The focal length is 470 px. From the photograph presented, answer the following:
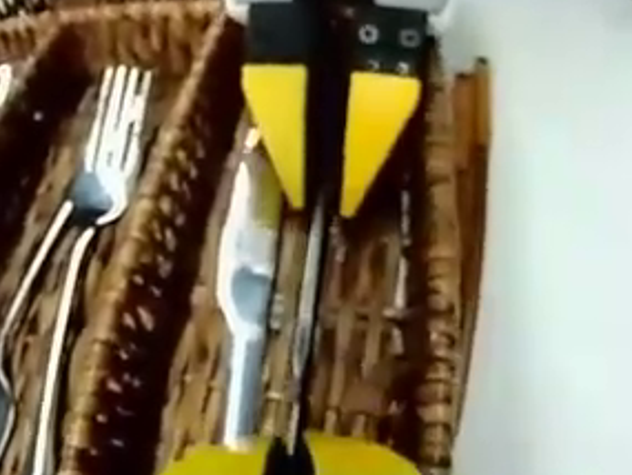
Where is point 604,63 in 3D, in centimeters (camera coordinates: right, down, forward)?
(18.2, -10.6, 23.8)

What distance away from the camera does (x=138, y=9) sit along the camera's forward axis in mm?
178

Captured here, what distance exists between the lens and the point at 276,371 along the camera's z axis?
14.4 cm

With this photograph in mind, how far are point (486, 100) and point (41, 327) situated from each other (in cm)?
21.5

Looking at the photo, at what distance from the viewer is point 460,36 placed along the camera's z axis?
240 mm

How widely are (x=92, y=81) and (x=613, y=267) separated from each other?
256 millimetres

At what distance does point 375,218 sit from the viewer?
0.172 metres

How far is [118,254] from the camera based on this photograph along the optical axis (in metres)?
0.120

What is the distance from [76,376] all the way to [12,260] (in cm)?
6.2

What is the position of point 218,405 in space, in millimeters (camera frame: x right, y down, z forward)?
(-29, 52, 137)

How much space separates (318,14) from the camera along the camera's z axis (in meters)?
0.140

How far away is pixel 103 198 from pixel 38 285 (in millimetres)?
42

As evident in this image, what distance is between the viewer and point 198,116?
0.517 ft

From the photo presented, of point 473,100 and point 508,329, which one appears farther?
point 473,100

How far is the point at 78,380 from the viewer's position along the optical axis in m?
0.136

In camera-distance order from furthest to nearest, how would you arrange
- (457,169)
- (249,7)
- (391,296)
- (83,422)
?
(457,169)
(391,296)
(249,7)
(83,422)

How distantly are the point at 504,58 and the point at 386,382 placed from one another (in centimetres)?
18.7

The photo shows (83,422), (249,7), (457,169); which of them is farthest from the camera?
(457,169)

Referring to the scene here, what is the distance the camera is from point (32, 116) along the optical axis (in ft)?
0.571

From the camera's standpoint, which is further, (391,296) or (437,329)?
(391,296)

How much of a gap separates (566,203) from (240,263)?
0.466 feet

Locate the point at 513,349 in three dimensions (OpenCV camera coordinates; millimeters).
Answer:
(72, 40, 156)

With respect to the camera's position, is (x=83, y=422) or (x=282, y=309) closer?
(x=83, y=422)
